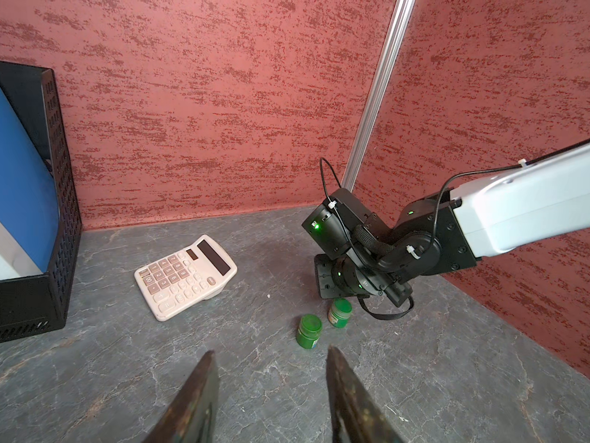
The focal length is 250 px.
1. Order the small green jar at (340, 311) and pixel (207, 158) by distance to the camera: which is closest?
the small green jar at (340, 311)
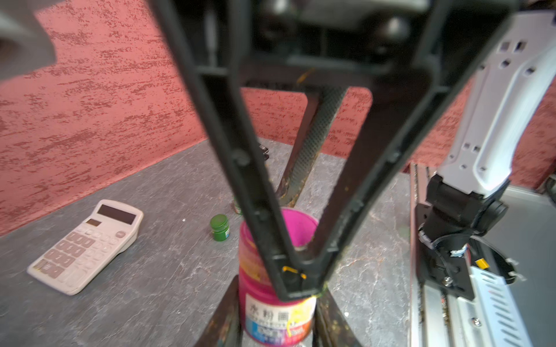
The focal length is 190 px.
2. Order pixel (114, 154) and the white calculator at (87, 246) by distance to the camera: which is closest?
the white calculator at (87, 246)
